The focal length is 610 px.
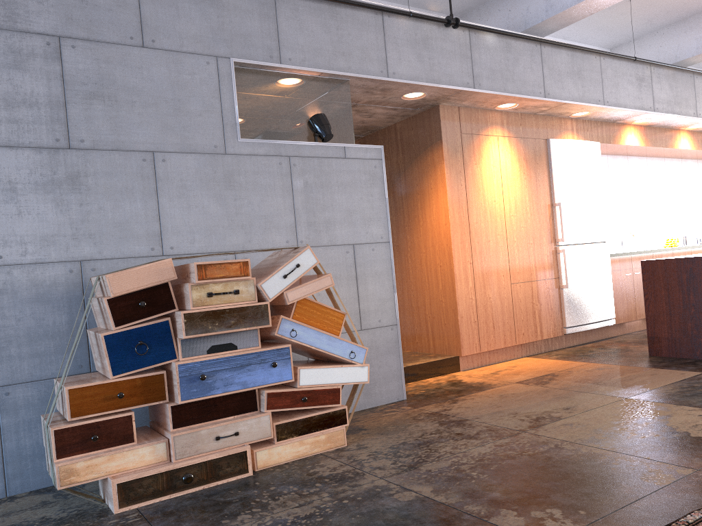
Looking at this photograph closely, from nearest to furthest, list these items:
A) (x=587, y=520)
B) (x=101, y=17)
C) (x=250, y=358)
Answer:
(x=587, y=520), (x=250, y=358), (x=101, y=17)

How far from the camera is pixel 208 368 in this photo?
3.43 meters

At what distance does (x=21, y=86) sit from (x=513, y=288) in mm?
4850

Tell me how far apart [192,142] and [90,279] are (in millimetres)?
1214

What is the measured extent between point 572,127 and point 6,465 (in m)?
6.54

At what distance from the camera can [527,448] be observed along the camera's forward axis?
351 cm

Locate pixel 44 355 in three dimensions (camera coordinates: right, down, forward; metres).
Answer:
(-1.98, 0.47, 3.63)

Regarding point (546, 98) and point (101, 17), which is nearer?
point (101, 17)

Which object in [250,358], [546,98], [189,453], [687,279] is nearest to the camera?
[189,453]

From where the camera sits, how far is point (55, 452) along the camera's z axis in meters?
3.04

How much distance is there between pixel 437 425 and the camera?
13.7 feet

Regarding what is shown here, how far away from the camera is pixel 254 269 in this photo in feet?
13.2

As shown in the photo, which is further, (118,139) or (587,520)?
(118,139)

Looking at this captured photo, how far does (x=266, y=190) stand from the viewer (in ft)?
14.7

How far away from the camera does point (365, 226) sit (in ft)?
16.3

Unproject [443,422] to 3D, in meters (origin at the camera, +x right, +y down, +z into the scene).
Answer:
(0.46, 1.03, 4.24)

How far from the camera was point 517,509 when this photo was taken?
8.75 feet

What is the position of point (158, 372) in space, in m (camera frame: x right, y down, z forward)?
(-1.20, 0.53, 3.34)

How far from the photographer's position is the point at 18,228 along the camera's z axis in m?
3.58

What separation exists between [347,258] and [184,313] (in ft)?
5.79

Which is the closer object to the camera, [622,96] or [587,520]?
[587,520]

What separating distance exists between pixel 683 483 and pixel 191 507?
236 cm

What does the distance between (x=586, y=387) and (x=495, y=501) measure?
7.96 ft
